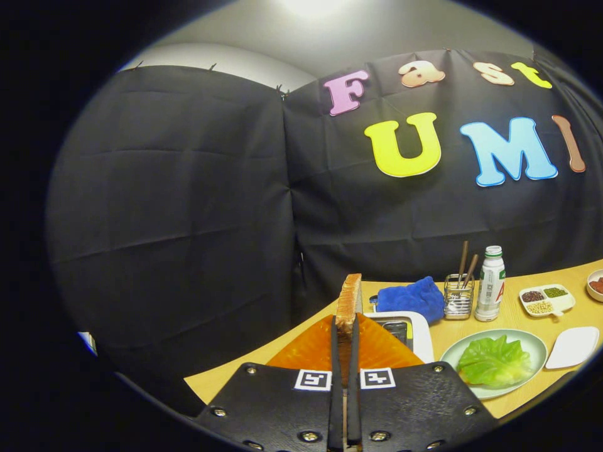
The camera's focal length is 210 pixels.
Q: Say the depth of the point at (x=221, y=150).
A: 84.1cm from the camera.
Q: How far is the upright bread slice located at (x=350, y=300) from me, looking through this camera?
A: 13.8cm.
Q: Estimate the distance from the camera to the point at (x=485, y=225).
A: Around 51.7cm.
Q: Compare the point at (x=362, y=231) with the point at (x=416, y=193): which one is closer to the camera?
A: The nearer one is the point at (x=416, y=193).
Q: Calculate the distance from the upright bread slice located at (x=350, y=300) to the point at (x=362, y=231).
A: Roughly 77.6cm.
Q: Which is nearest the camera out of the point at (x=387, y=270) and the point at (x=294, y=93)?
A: The nearer one is the point at (x=387, y=270).
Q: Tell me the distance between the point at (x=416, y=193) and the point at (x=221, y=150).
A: Around 87.1cm, point to point.
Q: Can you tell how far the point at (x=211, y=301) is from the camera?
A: About 74.8cm from the camera.
